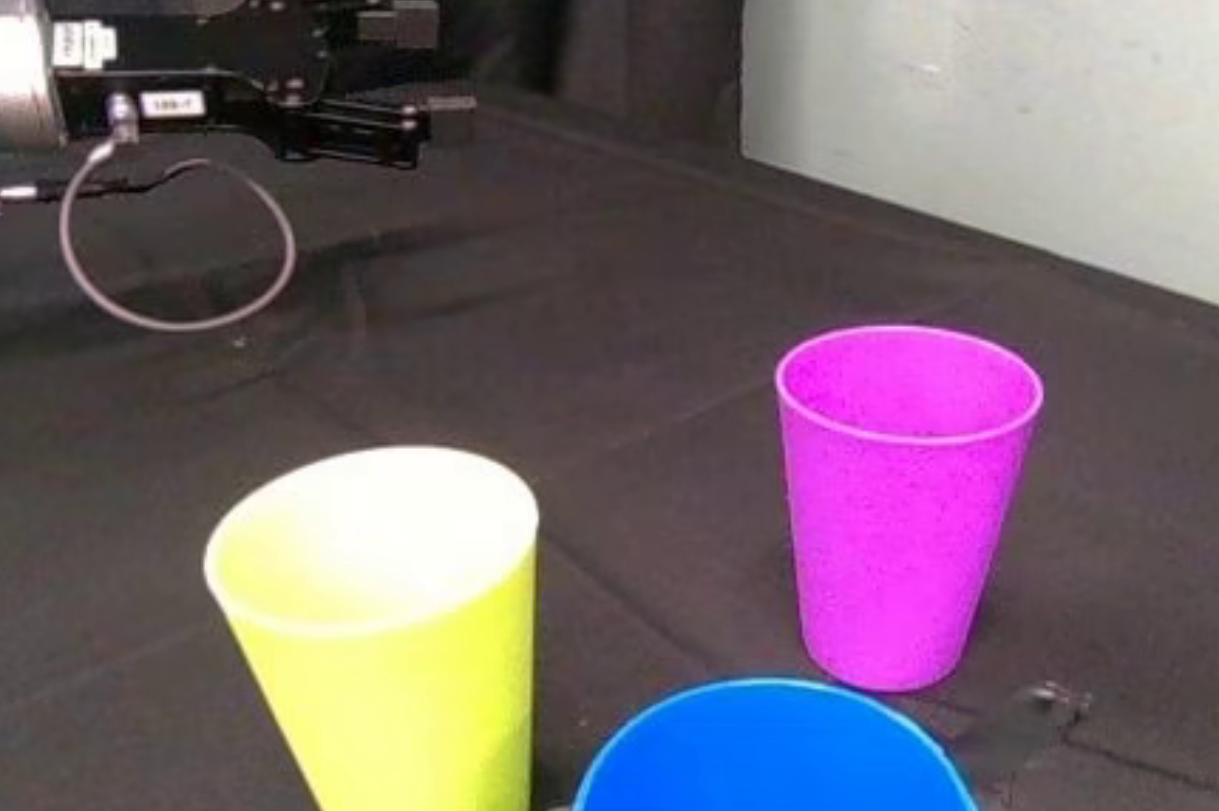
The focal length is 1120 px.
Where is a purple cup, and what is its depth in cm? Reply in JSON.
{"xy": [863, 389], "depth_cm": 30.6}
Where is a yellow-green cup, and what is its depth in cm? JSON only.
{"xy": [372, 577], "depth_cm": 24.9}
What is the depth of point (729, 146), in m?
0.94
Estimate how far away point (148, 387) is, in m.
0.46
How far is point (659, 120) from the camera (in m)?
0.98
